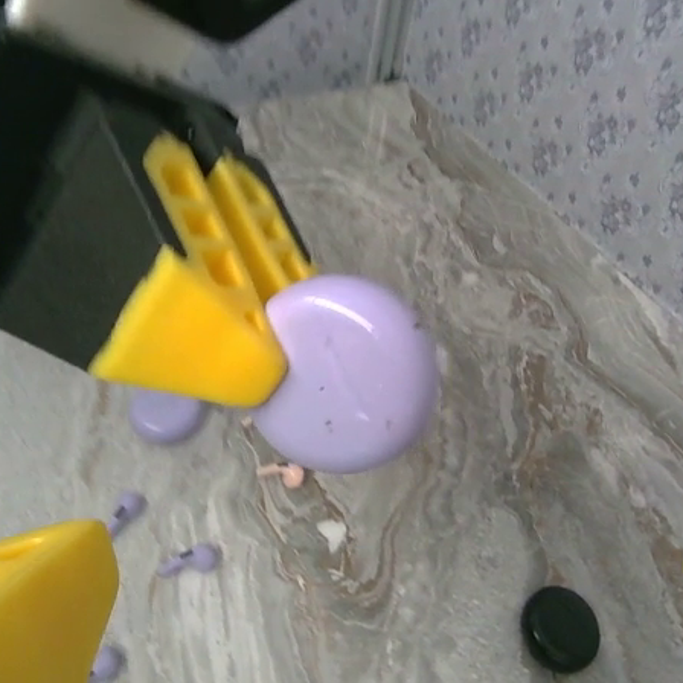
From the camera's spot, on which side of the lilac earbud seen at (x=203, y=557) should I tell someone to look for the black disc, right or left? Right
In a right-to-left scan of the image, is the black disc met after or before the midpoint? Before
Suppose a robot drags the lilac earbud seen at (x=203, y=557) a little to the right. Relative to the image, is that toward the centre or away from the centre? Toward the centre
